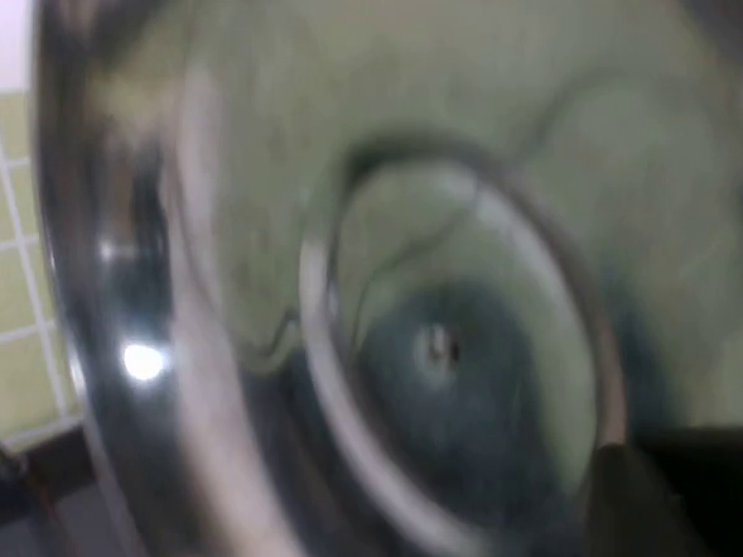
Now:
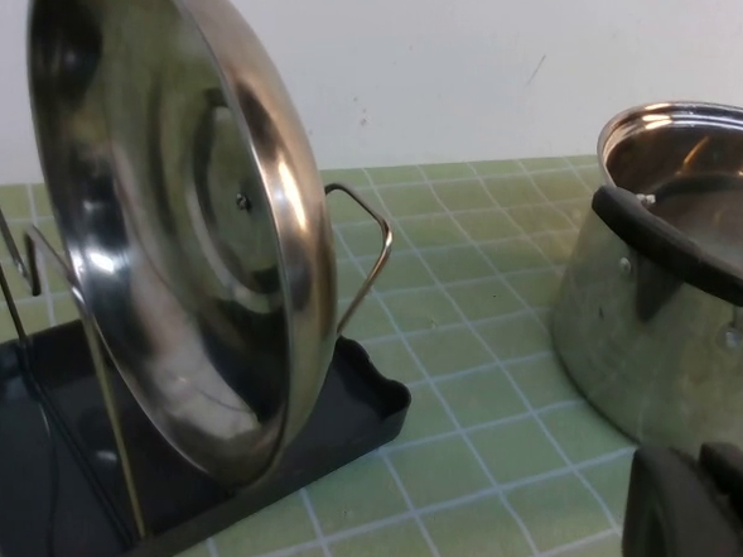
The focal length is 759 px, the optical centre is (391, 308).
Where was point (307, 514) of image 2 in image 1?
out of view
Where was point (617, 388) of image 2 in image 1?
out of view
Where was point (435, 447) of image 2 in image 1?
hidden
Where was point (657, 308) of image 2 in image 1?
out of view
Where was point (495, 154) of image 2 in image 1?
out of view
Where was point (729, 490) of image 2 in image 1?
on the gripper
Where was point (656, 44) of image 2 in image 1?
out of view
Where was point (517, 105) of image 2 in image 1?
out of view
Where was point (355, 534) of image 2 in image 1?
out of view
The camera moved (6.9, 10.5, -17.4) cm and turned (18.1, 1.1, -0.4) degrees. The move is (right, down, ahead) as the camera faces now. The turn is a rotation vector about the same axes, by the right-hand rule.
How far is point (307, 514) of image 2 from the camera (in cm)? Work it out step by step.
In image 1: out of view, so can't triangulate
Estimated depth ~ 38.7 cm
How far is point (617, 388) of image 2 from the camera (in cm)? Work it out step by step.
In image 1: out of view, so can't triangulate
Estimated depth ~ 44.8 cm
